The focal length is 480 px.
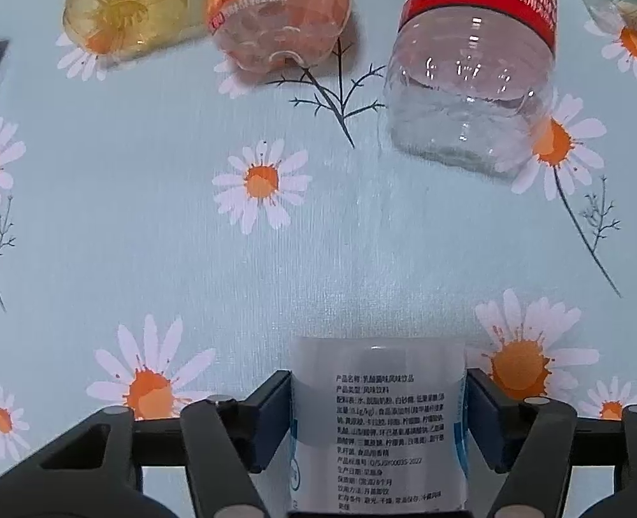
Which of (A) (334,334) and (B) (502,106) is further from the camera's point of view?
(A) (334,334)

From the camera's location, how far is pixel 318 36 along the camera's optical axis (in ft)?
0.579

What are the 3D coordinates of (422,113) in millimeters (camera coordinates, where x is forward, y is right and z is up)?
(178, 40, 58)

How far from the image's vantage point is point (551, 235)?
0.616 ft

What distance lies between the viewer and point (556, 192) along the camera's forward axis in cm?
19.1

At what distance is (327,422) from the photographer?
4.90 inches

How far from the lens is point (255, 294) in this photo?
0.624 ft

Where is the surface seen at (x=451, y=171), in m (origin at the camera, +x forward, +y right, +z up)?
(0.194, 0.056, 0.038)

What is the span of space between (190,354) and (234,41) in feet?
0.417

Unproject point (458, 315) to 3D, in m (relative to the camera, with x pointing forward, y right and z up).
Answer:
(0.185, 0.056, -0.023)

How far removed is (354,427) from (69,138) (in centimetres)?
19.0

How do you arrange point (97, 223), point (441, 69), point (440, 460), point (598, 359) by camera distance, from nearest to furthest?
point (440, 460)
point (441, 69)
point (598, 359)
point (97, 223)

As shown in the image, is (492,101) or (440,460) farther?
(492,101)

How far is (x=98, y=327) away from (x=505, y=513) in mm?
182

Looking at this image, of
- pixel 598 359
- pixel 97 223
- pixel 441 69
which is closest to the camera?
pixel 441 69

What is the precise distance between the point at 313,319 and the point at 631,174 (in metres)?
0.165

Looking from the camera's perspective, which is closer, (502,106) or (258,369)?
(502,106)

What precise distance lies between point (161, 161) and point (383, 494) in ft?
0.531

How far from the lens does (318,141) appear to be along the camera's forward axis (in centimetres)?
19.9

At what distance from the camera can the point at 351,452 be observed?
0.394 feet

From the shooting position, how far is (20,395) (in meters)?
0.189

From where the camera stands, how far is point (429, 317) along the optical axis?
0.185 m

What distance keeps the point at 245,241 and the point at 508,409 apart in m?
0.125
